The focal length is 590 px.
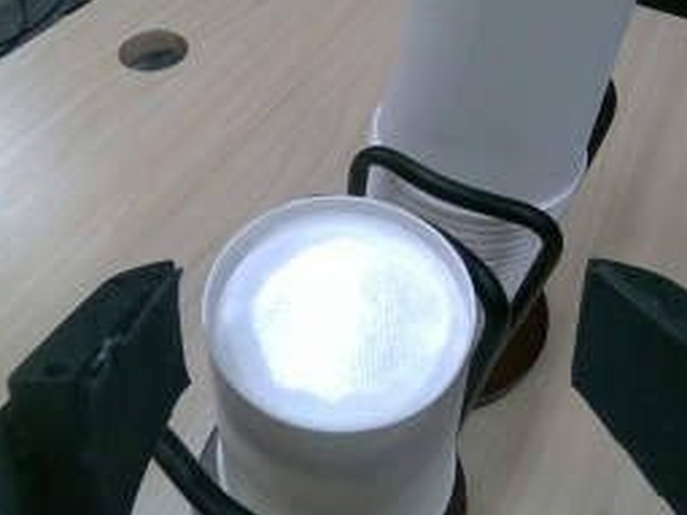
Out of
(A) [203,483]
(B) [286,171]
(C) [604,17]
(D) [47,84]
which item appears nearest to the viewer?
(A) [203,483]

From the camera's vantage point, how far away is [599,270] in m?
0.093

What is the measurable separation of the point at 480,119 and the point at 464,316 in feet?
0.231

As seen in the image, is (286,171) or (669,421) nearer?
(669,421)

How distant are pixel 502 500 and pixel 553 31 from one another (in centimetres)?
18.3

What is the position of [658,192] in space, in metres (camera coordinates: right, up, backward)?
(0.185, 0.038, -0.349)

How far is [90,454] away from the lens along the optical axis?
0.217ft

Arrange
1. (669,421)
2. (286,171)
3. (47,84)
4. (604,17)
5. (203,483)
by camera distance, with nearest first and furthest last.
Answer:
1. (669,421)
2. (203,483)
3. (604,17)
4. (286,171)
5. (47,84)

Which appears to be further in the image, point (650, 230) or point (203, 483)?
point (650, 230)

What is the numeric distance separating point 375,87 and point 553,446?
251mm

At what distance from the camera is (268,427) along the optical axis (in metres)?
0.105

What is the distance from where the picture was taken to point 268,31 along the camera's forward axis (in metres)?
0.431

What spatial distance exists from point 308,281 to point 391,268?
1.8 cm

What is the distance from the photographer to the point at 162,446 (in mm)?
110

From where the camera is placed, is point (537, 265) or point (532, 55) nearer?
point (532, 55)

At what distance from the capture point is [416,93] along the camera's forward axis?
0.172 meters

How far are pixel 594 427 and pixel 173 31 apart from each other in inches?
14.80

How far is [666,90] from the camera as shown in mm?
409

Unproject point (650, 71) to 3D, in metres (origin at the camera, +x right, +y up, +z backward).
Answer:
(0.218, 0.132, -0.421)

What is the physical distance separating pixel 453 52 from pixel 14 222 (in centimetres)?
26.5

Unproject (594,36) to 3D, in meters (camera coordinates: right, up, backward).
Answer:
(0.063, 0.055, -0.148)

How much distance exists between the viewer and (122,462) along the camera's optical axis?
74 mm

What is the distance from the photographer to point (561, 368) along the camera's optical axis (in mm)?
277
